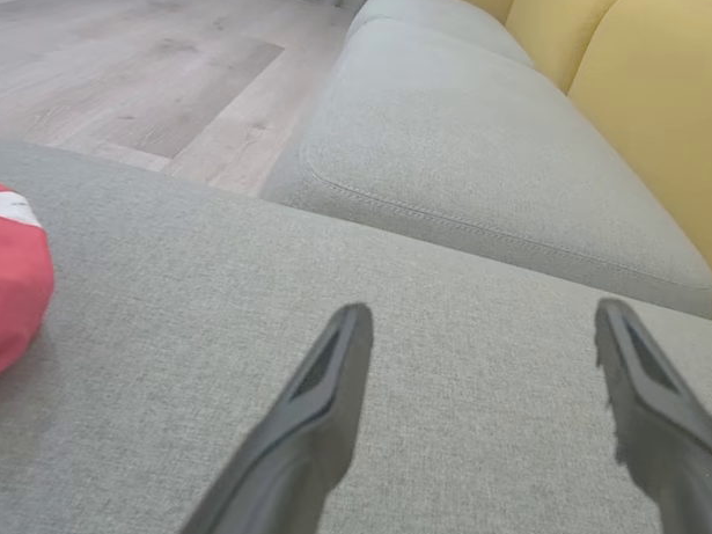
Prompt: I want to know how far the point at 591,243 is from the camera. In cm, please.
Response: I'd say 60.5 centimetres.

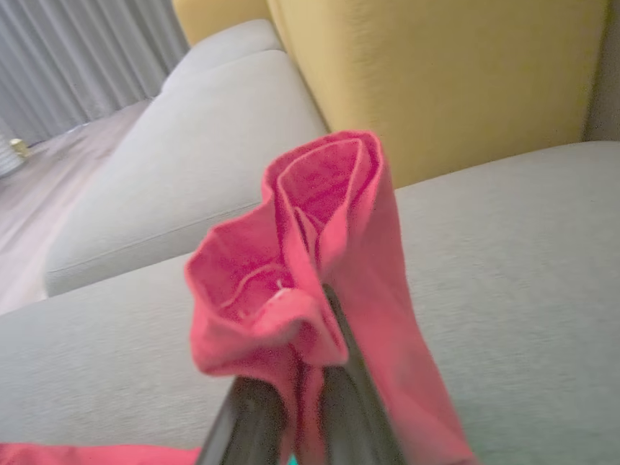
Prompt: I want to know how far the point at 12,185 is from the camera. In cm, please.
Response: I'd say 254.6 centimetres.

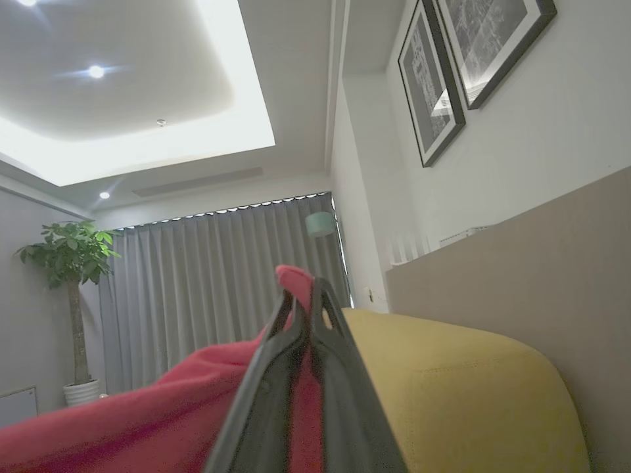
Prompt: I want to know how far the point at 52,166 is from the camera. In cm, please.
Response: I'd say 313.1 centimetres.

